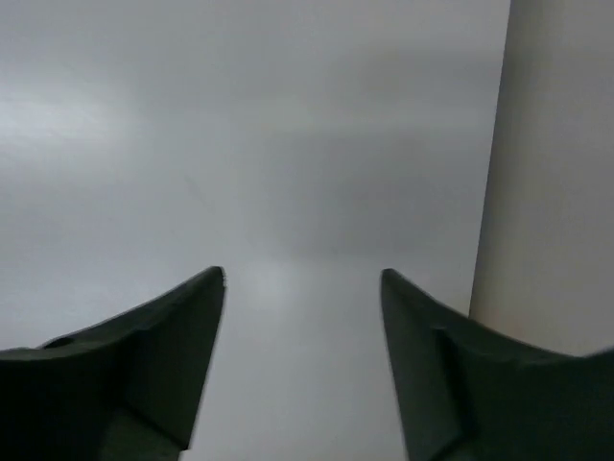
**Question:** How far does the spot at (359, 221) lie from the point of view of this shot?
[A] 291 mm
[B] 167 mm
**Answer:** [A] 291 mm

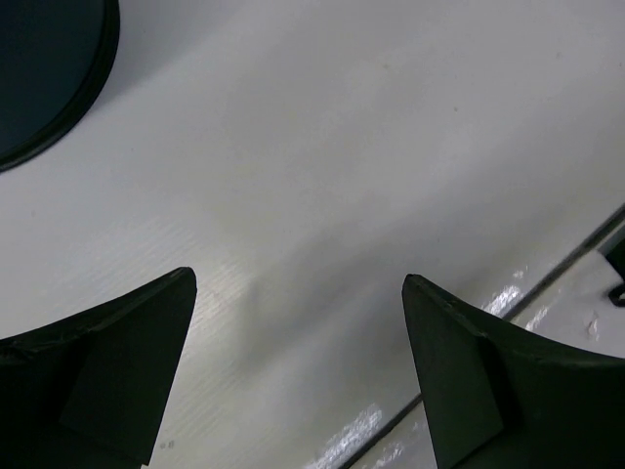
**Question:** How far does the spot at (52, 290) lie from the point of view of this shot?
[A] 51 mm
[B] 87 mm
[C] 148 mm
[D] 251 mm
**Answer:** [D] 251 mm

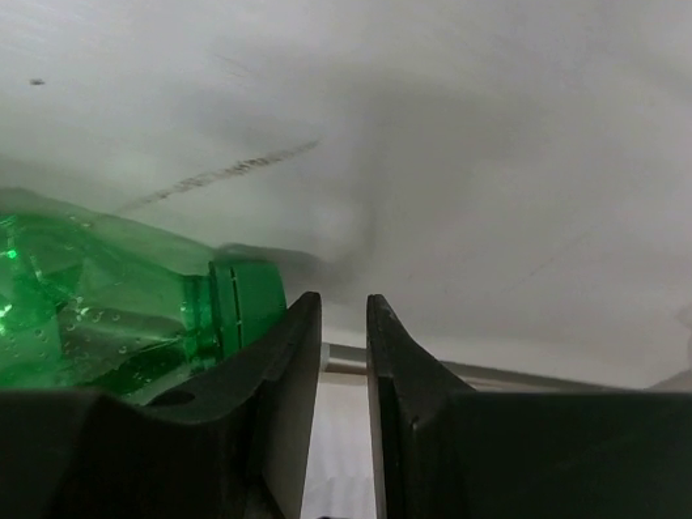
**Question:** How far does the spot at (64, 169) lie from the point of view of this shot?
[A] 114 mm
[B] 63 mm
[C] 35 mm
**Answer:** [A] 114 mm

